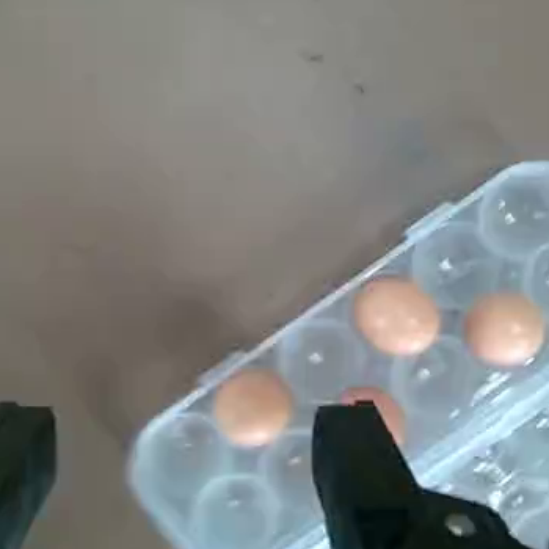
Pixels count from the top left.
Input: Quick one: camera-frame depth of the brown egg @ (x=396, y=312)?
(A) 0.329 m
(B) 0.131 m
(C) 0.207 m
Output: A
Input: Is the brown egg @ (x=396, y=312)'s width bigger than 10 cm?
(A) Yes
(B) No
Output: B
